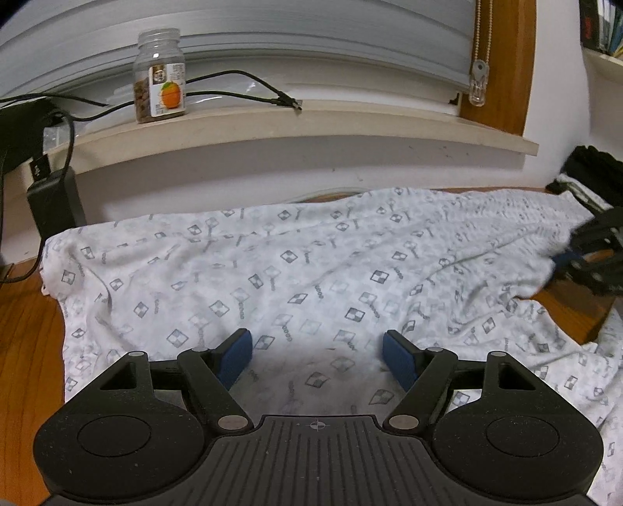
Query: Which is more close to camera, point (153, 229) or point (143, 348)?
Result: point (143, 348)
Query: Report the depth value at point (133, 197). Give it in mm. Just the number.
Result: 249
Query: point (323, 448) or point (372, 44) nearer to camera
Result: point (323, 448)
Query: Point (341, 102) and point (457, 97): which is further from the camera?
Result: point (457, 97)
